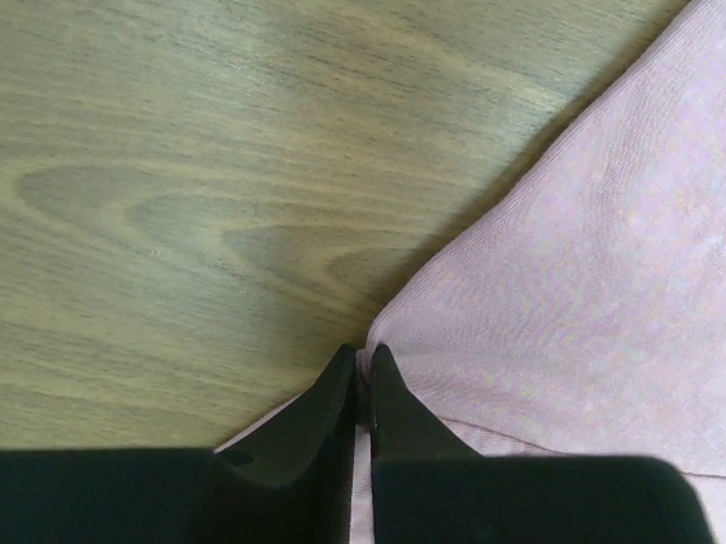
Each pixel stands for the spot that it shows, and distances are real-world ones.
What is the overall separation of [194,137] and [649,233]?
0.120 m

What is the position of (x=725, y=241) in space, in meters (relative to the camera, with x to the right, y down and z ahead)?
(0.100, -0.008, 0.143)

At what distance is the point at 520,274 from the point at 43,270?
124 mm

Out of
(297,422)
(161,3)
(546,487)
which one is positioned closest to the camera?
(546,487)

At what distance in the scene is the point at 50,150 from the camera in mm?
130

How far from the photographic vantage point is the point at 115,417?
15.7 centimetres

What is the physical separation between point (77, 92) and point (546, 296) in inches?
5.00

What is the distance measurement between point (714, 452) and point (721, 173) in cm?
9.6

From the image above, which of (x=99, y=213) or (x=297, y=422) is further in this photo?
(x=99, y=213)

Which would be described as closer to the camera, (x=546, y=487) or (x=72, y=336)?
(x=546, y=487)

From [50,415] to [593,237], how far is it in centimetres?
16.0

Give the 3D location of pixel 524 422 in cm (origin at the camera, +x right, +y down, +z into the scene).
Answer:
(5.0, 4.7, 16.2)

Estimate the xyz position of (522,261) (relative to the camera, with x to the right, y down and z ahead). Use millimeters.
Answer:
(43, -3, 142)

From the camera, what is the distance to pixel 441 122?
0.131 m

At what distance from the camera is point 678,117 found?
131mm

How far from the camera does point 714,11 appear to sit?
4.89 inches

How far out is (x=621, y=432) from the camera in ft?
0.544

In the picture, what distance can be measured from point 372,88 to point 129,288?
0.265 ft

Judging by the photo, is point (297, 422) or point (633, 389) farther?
point (633, 389)

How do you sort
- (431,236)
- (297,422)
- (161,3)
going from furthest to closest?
(431,236) → (161,3) → (297,422)

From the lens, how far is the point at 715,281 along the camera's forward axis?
0.148 metres

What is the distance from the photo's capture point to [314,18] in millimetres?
122

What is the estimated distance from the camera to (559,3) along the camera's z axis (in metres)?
0.123
